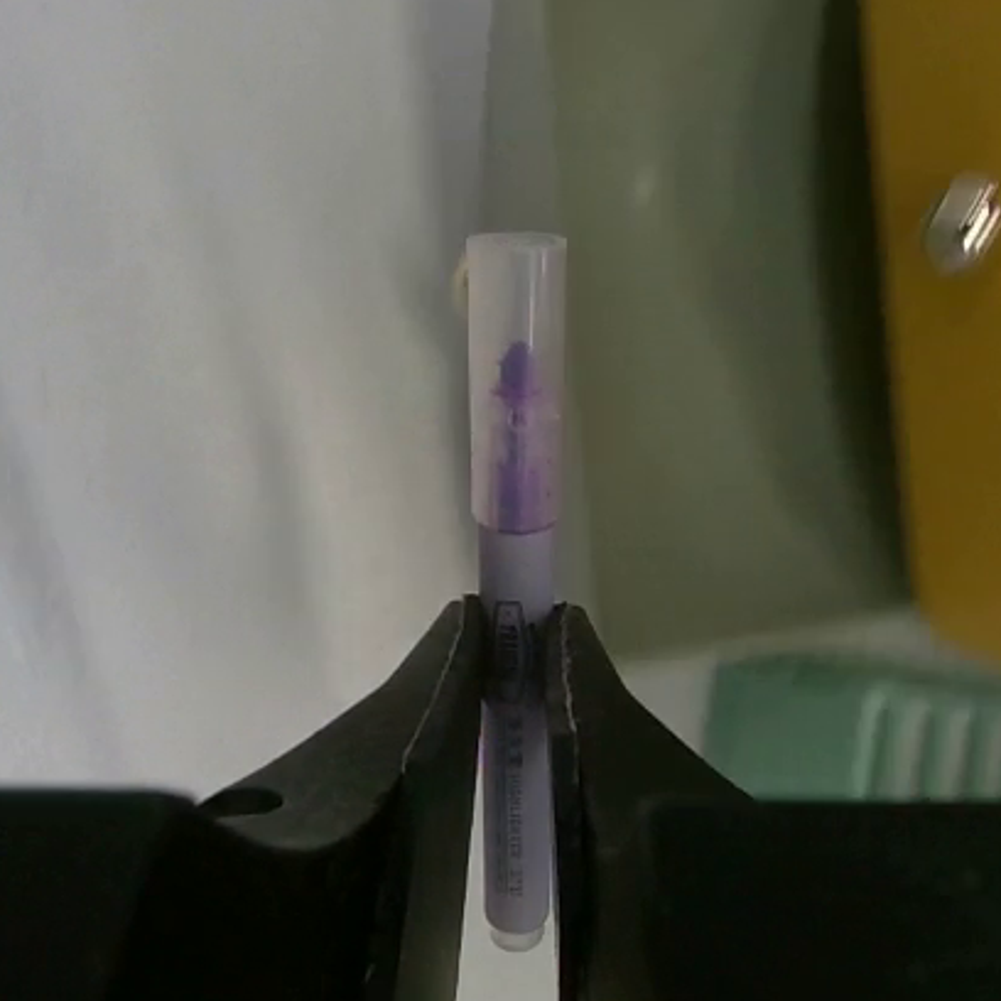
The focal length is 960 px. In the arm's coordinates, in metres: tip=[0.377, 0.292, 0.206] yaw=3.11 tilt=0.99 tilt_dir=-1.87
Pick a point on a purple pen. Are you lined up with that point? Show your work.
Purple pen: at (516, 268)
Where the gripper would land, going straight down: (516, 624)
Gap right in the image ≈ -0.007 m
Gap up in the image ≈ 0.051 m
Image right, in the arm's axes = (cos(yaw), sin(yaw)) = (cos(3.11), sin(3.11)) = (-1.000, 0.032)
Image up, in the arm's axes = (-sin(yaw), cos(yaw)) = (-0.032, -1.000)
Move = gap right × image right + gap up × image up = -0.007 × (-1.000, 0.032) + 0.051 × (-0.032, -1.000) = (0.005, -0.051) m
Goal = tip + move = (0.377, 0.292) + (0.005, -0.051) = (0.382, 0.241) m
Length of the move = √(0.005² + (-0.051)²) = 0.051 m
Lined up (within 0.02 m)? 0.051 ≥ 0.02, so no
